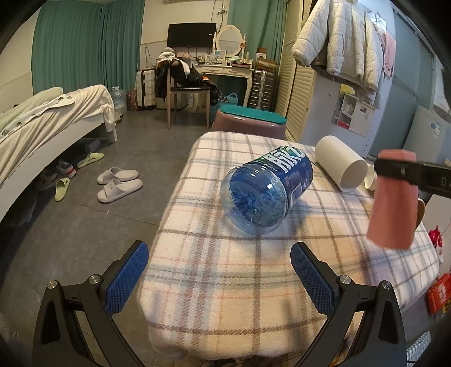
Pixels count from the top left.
Does the blue-labelled bottle measure wider than 4 centimetres? Answer yes or no.
Yes.
Which way does the blue-labelled bottle need to move relative to the camera to reach the teal cushion at pixel (241, 111), farther or closer?
farther
On the screen, to get to the teal cushion at pixel (241, 111), which vertical direction does the blue-labelled bottle need to take?
up
